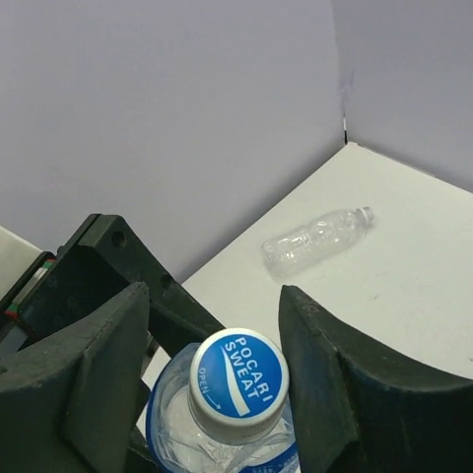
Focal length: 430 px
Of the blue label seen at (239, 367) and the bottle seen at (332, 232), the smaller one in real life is the blue label.
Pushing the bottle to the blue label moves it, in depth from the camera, closer
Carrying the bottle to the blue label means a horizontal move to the left in the frame.
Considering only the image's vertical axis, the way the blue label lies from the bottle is down.
